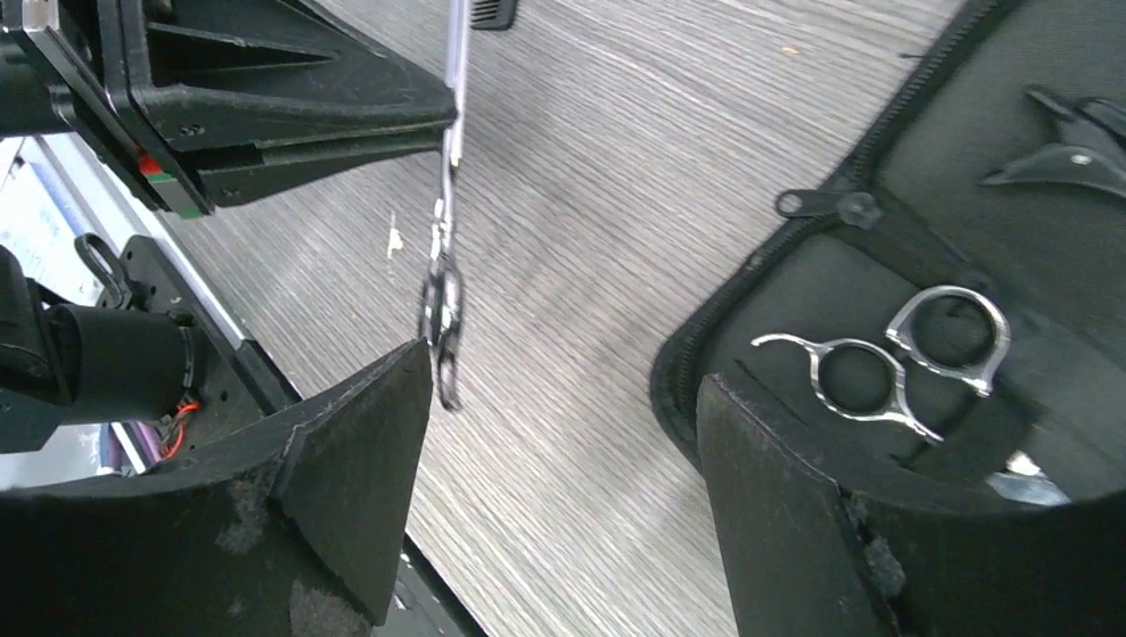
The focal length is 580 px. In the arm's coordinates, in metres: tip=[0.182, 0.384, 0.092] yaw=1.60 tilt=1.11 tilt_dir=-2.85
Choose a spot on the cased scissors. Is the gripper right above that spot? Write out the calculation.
Cased scissors: pixel (900, 380)
Where the gripper would land: (643, 393)
Offset right in the image ≈ 0.081 m
Offset up in the image ≈ 0.003 m
Image right, in the arm's axes = (cos(yaw), sin(yaw)) = (cos(1.60), sin(1.60)) = (-0.029, 1.000)
Image up, in the arm's axes = (-sin(yaw), cos(yaw)) = (-1.000, -0.029)
Move = offset right × image right + offset up × image up = 0.081 × (-0.029, 1.000) + 0.003 × (-1.000, -0.029) = (-0.005, 0.081) m
Goal = tip + move = (0.182, 0.384) + (-0.005, 0.081) = (0.177, 0.465) m
Distance to move = √((-0.005)² + 0.081²) = 0.081 m
Lined up (within 0.02 m)? 0.081 ≥ 0.02, so no
